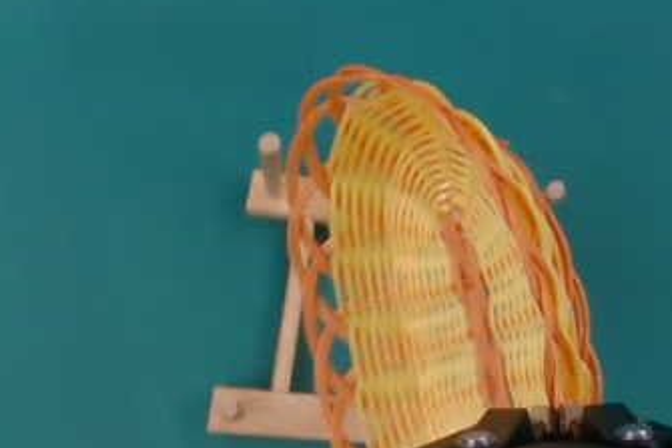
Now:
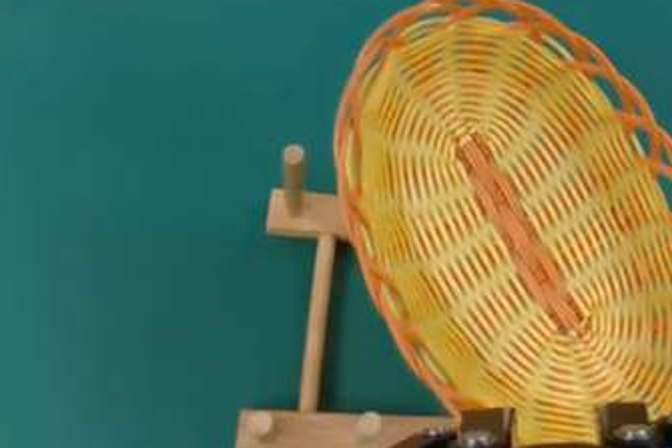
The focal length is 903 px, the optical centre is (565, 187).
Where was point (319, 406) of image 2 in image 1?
[292, 388]
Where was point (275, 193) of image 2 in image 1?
[256, 173]
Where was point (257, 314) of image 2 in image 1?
[235, 291]
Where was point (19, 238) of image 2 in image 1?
[3, 207]
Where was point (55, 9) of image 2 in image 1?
out of view
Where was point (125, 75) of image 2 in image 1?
[112, 49]
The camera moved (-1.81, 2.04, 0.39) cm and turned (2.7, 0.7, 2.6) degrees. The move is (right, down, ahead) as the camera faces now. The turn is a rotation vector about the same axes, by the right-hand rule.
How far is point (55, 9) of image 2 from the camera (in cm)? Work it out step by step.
Match in image 1: out of view, so can't triangulate
Estimated depth ≈ 49.2 cm
